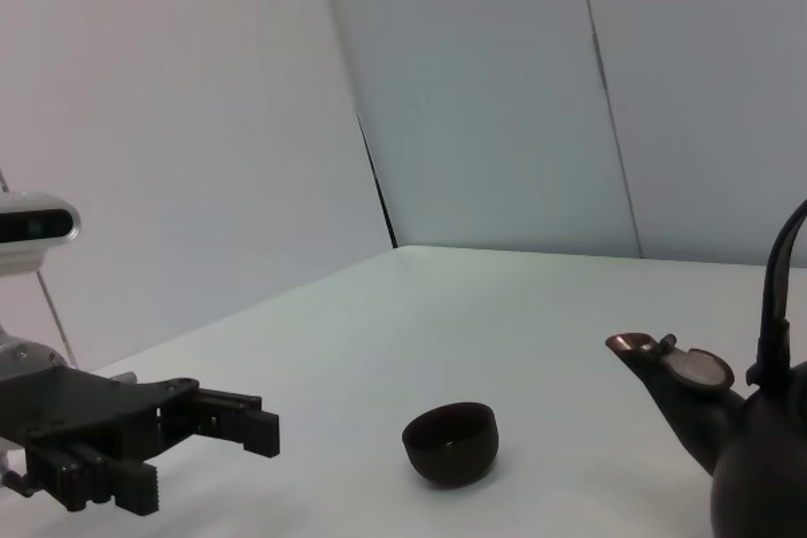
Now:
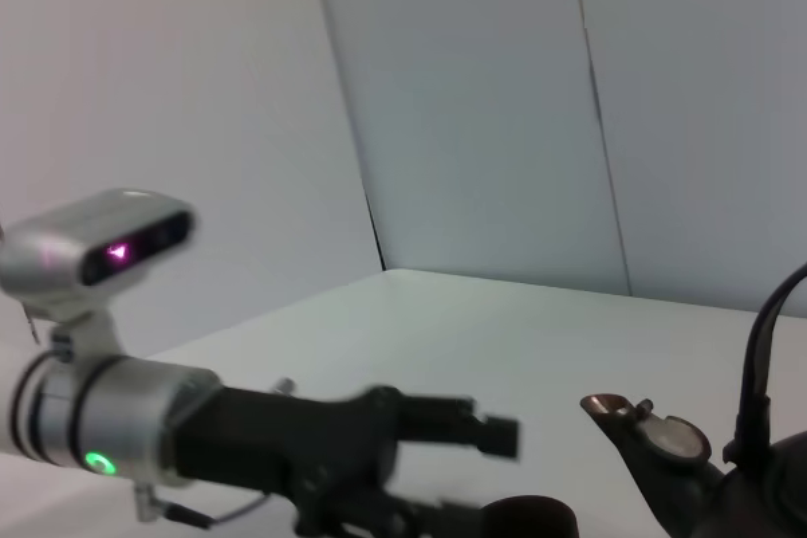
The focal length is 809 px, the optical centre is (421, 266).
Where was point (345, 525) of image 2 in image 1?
moved
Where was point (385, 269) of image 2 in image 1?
[396, 246]
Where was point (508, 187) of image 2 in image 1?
[516, 157]
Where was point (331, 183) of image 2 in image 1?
[340, 164]
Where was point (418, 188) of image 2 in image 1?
[427, 165]
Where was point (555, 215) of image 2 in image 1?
[564, 182]
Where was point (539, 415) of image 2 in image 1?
[559, 370]
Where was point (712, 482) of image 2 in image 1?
[735, 407]
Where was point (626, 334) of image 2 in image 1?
[639, 293]
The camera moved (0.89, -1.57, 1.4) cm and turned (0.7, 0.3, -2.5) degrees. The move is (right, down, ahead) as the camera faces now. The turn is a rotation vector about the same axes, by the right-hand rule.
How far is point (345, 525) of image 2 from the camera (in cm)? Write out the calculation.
Match in image 1: it moved, so can't triangulate
Depth by eye: about 31.9 cm
